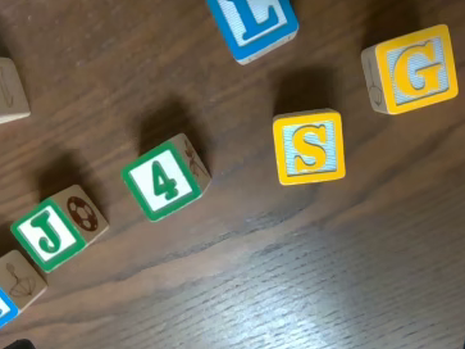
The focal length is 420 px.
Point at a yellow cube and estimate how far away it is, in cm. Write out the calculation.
Pixel: (410, 69)
Edge pixels: (401, 38), (421, 107)
Size in pixels = sqrt((421 - 401)**2 + (107 - 38)**2) = 72 px
Real size ~ 2.9 cm
Depth = focal length * real size / size in pixels = 420 * 2.9 / 72 = 16.9 cm
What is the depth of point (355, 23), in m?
0.197
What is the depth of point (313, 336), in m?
0.246
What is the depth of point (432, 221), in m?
0.221
